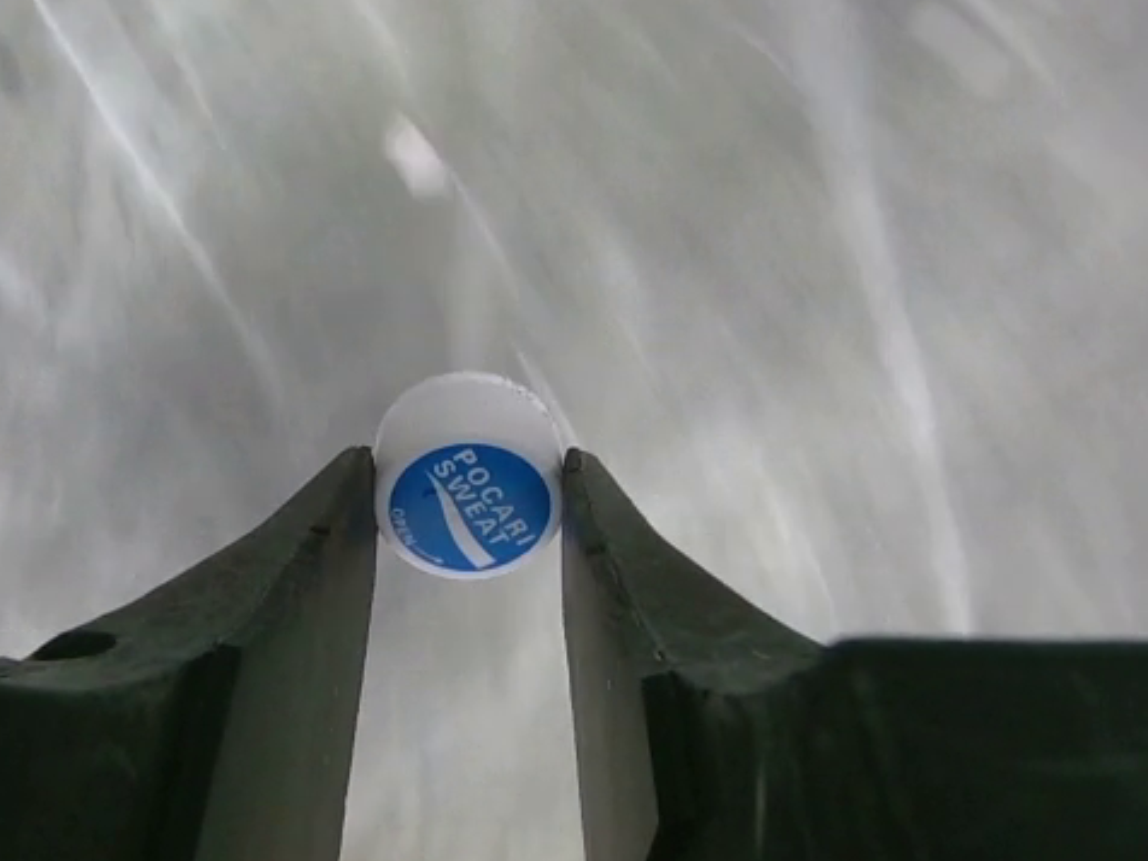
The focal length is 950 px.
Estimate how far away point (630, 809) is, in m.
0.07
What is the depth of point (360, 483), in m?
0.13
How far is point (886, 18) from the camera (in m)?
0.18
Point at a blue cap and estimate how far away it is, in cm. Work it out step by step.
Pixel: (466, 507)
Endpoints: (467, 375), (467, 577)
Apparent span = 577 - 375 = 202 px
True span ≈ 3.0 cm
Depth = focal length · true span / apparent span = 950 · 3.0 / 202 = 14.1 cm
